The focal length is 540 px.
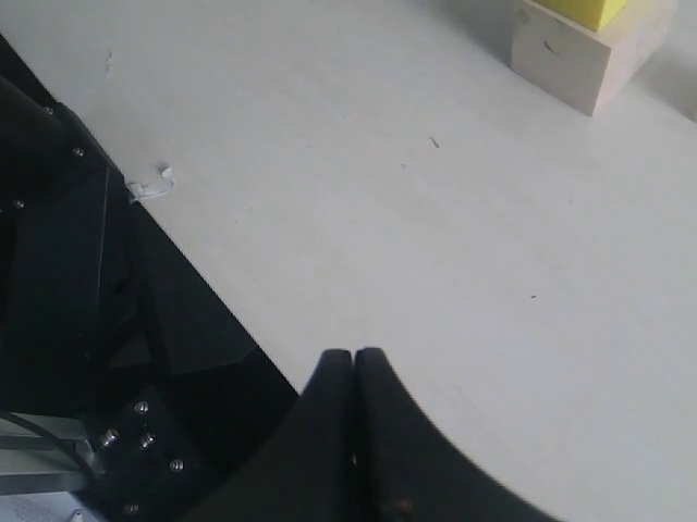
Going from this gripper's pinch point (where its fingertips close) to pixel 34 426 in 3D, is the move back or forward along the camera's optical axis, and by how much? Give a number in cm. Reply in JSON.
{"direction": "forward", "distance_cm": 16.7}

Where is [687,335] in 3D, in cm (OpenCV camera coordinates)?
(22.0, 6.1, 35.0)

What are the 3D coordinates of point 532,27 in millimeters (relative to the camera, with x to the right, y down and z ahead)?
(137, -158, 401)

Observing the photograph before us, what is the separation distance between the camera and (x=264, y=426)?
0.417 m

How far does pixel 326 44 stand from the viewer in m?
0.525

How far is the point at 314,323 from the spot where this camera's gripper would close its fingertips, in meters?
0.298

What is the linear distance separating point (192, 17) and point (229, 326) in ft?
1.140

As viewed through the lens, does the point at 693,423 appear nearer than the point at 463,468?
No

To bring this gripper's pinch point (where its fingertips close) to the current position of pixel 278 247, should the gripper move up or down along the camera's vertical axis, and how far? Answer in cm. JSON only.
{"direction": "up", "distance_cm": 2.8}

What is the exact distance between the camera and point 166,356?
0.494m

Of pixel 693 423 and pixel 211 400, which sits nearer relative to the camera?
pixel 693 423

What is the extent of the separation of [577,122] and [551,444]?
244 mm

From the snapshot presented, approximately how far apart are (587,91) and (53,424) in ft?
1.384

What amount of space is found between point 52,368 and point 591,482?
41.7cm

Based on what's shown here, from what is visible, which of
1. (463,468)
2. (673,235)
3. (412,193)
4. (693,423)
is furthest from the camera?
(412,193)

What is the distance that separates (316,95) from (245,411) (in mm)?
287

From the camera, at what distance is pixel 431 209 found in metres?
0.429

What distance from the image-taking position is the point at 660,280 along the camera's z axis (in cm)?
36.7

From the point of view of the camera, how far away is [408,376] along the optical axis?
1.254ft

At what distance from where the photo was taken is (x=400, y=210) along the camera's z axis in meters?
0.435

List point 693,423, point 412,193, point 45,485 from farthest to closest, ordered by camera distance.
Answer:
1. point 412,193
2. point 693,423
3. point 45,485

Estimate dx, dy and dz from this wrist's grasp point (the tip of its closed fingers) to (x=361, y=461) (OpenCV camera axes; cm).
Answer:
(0.1, 0.7, -2.0)

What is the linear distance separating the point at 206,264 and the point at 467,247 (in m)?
0.219

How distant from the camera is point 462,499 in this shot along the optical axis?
64mm

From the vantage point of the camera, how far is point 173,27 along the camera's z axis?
1.930 ft

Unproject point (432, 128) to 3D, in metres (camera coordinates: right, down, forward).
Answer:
(0.073, -0.096, 0.458)

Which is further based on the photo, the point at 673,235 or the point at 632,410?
the point at 673,235
